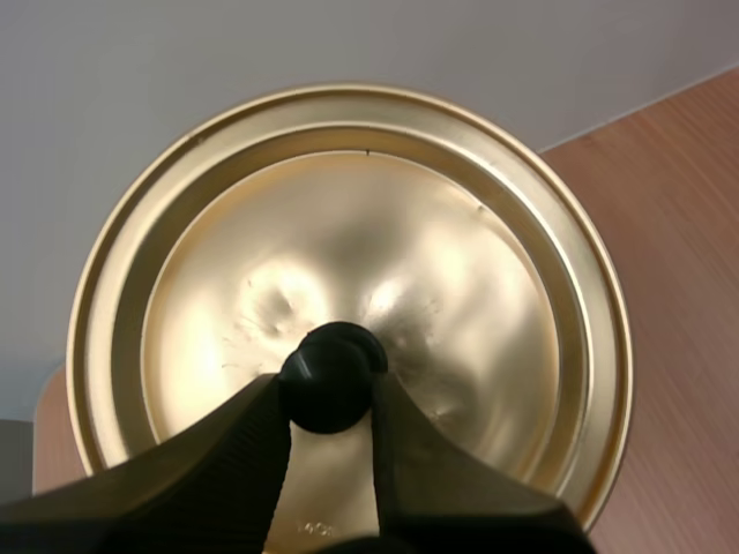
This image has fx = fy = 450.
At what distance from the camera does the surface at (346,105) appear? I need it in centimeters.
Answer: 15.7 cm.
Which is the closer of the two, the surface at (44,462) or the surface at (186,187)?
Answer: The surface at (186,187).
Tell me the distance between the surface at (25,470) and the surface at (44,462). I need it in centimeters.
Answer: 7.2 cm.
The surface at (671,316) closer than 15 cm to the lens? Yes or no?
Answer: No.
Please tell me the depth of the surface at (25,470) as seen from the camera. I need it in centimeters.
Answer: 44.1 cm.
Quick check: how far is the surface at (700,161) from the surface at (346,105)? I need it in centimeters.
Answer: 32.7 cm.
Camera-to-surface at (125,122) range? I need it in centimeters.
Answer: 23.0 cm.
